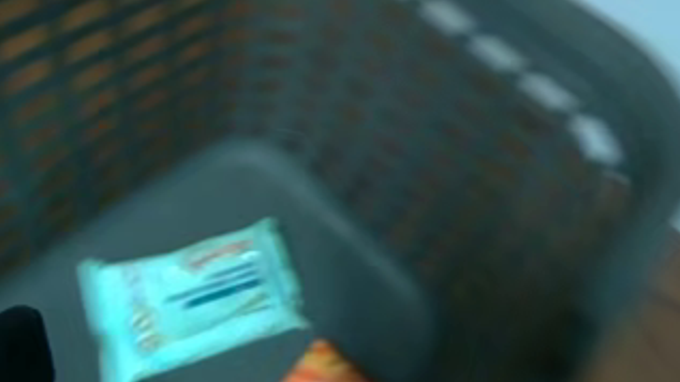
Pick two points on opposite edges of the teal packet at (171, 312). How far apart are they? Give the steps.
Actual size ≈ 13.0 cm
Edges: (94, 330), (297, 284)
Size in the image = √((297 - 94)² + (330 - 284)²) = 208 px
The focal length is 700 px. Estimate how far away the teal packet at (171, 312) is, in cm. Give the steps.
Depth = focal length × actual size / size in the image = 700 × 13.0 / 208 = 43.8 cm
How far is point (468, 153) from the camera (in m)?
0.423
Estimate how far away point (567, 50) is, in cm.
35.4
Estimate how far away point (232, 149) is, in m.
0.537
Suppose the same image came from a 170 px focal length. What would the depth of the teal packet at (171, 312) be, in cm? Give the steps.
Depth = focal length × actual size / size in the image = 170 × 13.0 / 208 = 10.6 cm
